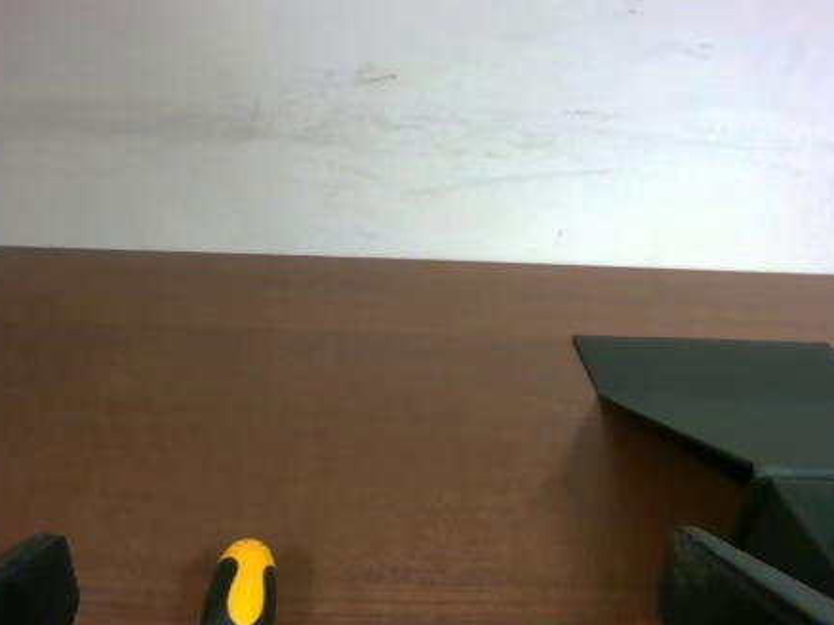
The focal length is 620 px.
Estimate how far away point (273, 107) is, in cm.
56.0
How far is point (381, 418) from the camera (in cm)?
40.3
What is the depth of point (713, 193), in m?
0.580
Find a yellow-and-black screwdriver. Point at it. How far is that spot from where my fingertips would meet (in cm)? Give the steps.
Where the fingertips would meet: pixel (365, 563), depth: about 9.5 cm
Yellow-and-black screwdriver: pixel (240, 601), depth: about 24.8 cm
Ahead = object depth - fingertip depth = 24.8 - 9.5 = 15.3 cm
Right of the fingertips: about -5.2 cm
Down from the fingertips: about 7.0 cm
Straight-line distance = sqrt(ahead^2 + right^2 + down^2) = sqrt(15.3^2 + (-5.2)^2 + 7.0^2) = 17.6 cm
